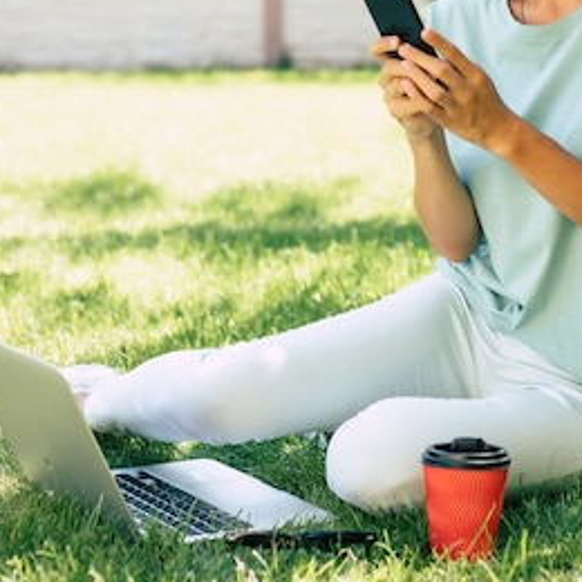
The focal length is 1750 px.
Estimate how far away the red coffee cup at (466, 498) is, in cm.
238.7
